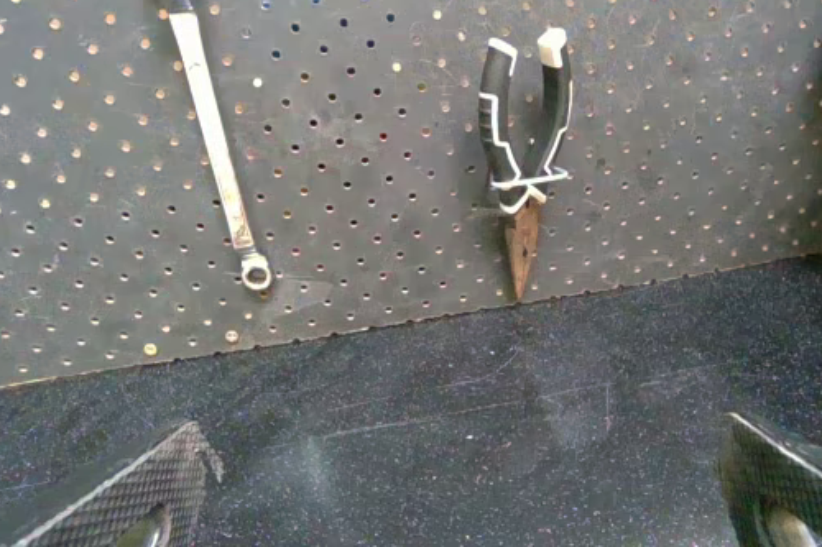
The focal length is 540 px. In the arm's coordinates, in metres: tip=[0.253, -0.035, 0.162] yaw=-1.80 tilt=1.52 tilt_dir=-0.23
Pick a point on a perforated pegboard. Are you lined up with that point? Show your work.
Perforated pegboard: at (722, 120)
Where the gripper would land if lowered vertically: below the image
Offset right in the image ≈ 0.161 m
Offset up in the image ≈ 0.291 m
Image right, in the arm's axes = (cos(yaw), sin(yaw)) = (cos(-1.80), sin(-1.80)) = (-0.227, -0.974)
Image up, in the arm's axes = (-sin(yaw), cos(yaw)) = (0.974, -0.227)
Move = offset right · image right + offset up · image up = 0.161 · (-0.227, -0.974) + 0.291 · (0.974, -0.227) = (0.247, -0.223) m
New position = tip + move = (0.253, -0.035) + (0.247, -0.223) = (0.500, -0.258) m
Length of the move = √(0.247² + (-0.223)²) = 0.333 m
Lined up (within 0.02 m)? 0.333 ≥ 0.02, so no
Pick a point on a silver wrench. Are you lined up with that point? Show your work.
Silver wrench: at (216, 127)
Where the gripper would land if lowered vertically: below the image
Offset right in the image ≈ -0.141 m
Offset up in the image ≈ 0.213 m
Image right, in the arm's axes = (cos(yaw), sin(yaw)) = (cos(-1.80), sin(-1.80)) = (-0.227, -0.974)
Image up, in the arm's axes = (-sin(yaw), cos(yaw)) = (0.974, -0.227)
Move = offset right · image right + offset up · image up = -0.141 · (-0.227, -0.974) + 0.213 · (0.974, -0.227) = (0.239, 0.089) m
New position = tip + move = (0.253, -0.035) + (0.239, 0.089) = (0.492, 0.054) m
Length of the move = √(0.239² + 0.089²) = 0.255 m
Lined up (within 0.02 m)? 0.255 ≥ 0.02, so no
